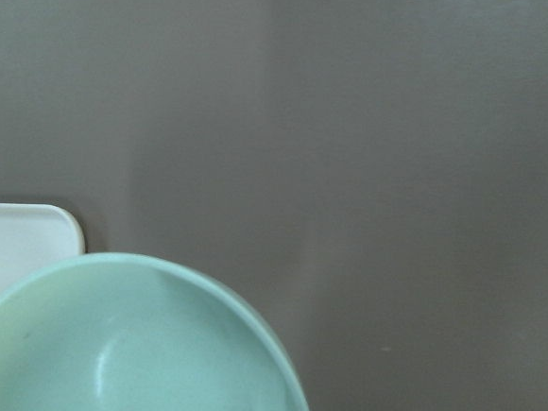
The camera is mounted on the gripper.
Comparing how far point (x=424, y=280) and point (x=101, y=342) are from the camera, the nearer is point (x=101, y=342).
Measured point to point, point (x=267, y=76) and point (x=144, y=105) are 104 mm apart.
Checking point (x=509, y=100) against point (x=267, y=76), the one with less depth is point (x=509, y=100).
